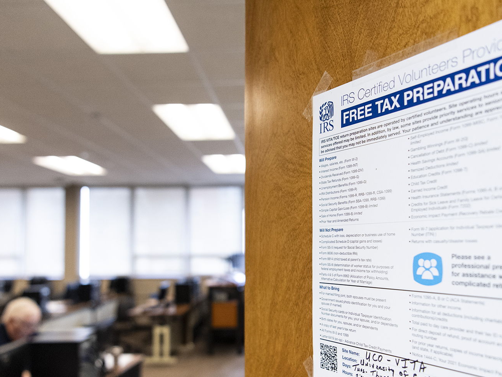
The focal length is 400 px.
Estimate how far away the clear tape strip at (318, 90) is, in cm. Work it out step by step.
Edge pixels: (329, 74), (305, 118)
True span ~ 10.5 cm
Span in pixels = sqrt((329 - 305)**2 + (118 - 74)**2) = 50 px
Distance = focal length * true span / span in pixels = 400 * 10.5 / 50 = 84.0 cm
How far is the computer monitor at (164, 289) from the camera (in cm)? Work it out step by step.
Edge pixels: (163, 280), (163, 301)
True span ~ 38.5 cm
Span in pixels = 301 - 280 = 21 px
Distance = focal length * true span / span in pixels = 400 * 38.5 / 21 = 733.3 cm
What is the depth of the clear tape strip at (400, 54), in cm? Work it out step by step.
Edge pixels: (352, 75), (457, 32)
True span ~ 19.9 cm
Span in pixels = sqrt((457 - 352)**2 + (75 - 32)**2) = 113 px
Distance = focal length * true span / span in pixels = 400 * 19.9 / 113 = 70.4 cm
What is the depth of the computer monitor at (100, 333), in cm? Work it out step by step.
Edge pixels: (103, 320), (103, 351)
True span ~ 26.3 cm
Span in pixels = 351 - 320 = 31 px
Distance = focal length * true span / span in pixels = 400 * 26.3 / 31 = 339.4 cm
